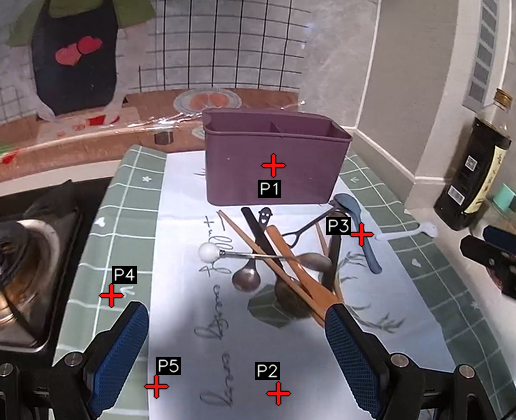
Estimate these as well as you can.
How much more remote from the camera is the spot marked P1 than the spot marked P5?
164 mm farther.
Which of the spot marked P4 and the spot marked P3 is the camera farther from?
The spot marked P3 is further away.
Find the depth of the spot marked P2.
It's 169 mm away.
